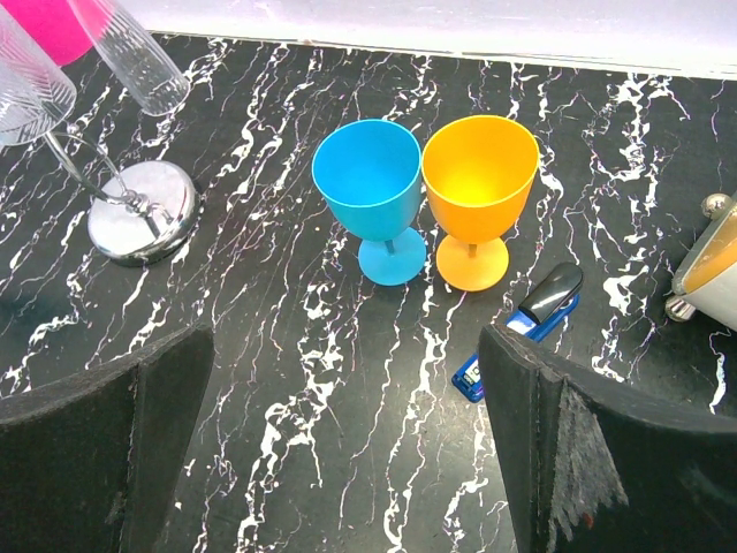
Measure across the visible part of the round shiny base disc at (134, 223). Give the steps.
Real size ≈ 13.6 cm
Opposite edges: (104, 254), (184, 174)
Size in pixels = √((184 - 104)² + (254 - 174)²) = 113 px
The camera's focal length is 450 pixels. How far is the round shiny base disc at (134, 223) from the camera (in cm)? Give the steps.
Distance from the camera = focal length · real size / size in pixels = 450 · 13.6 / 113 = 54.2 cm
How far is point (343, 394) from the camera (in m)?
0.445
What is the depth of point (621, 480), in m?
0.070
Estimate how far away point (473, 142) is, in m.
0.358
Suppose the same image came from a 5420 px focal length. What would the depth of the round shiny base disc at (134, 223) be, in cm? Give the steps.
Distance from the camera = focal length · real size / size in pixels = 5420 · 13.6 / 113 = 652.3 cm
